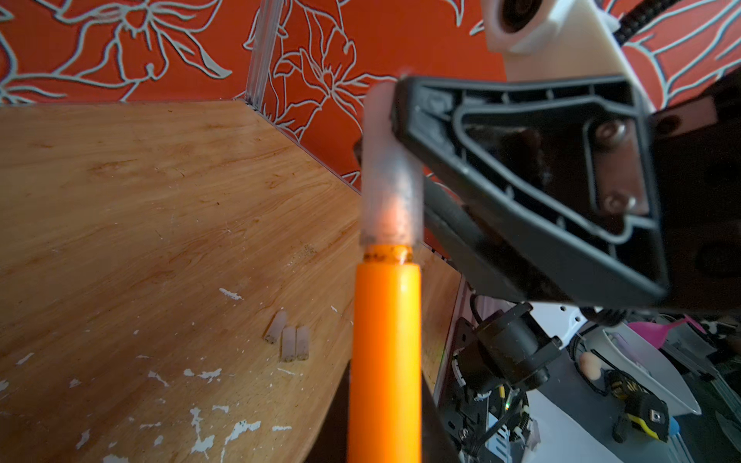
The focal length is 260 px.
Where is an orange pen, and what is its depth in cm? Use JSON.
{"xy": [384, 426], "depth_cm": 4.7}
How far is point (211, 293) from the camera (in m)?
0.322
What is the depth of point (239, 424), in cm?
25.1
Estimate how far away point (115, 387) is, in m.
0.230
